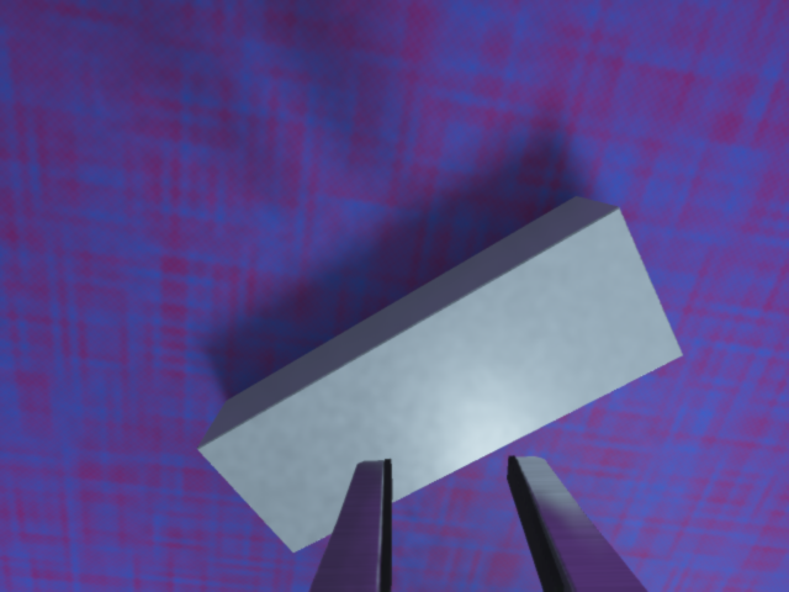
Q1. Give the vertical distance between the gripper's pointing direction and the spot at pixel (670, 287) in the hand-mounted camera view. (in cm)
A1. Moving 1.8 centimetres up aligns it.

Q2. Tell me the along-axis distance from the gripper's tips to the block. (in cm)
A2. That'd be 4.0 centimetres.

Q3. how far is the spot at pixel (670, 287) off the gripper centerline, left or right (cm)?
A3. That's 8.8 centimetres right.

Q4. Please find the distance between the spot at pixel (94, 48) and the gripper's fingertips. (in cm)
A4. approx 15.4 centimetres

